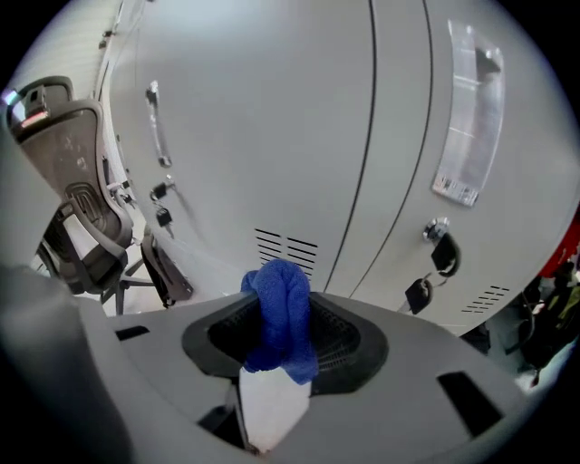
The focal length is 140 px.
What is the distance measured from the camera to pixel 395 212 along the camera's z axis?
84mm

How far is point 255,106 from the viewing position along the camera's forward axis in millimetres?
71

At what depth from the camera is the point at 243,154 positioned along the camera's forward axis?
97mm

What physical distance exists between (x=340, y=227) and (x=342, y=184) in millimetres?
36

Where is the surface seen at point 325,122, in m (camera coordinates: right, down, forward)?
(0.021, -0.062, 0.066)

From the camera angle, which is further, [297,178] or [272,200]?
[272,200]

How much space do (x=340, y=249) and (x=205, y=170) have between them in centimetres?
15.4

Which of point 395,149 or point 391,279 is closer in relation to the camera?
point 395,149

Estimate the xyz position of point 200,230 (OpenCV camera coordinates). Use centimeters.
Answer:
(-14.1, 0.2, 19.5)

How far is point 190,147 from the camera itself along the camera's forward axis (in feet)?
0.356

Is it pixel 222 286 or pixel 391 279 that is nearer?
pixel 391 279

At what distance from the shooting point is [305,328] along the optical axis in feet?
0.263

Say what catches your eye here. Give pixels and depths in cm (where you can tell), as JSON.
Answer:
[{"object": "dangling keys", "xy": [420, 294]}, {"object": "pale grey metal locker doors", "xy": [264, 126], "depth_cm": 7.8}]

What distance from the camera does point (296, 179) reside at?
95mm

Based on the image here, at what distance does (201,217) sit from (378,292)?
251 mm

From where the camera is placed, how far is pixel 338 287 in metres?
0.158

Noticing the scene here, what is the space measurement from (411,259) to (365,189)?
0.084 meters

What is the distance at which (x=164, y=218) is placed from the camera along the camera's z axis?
158 mm
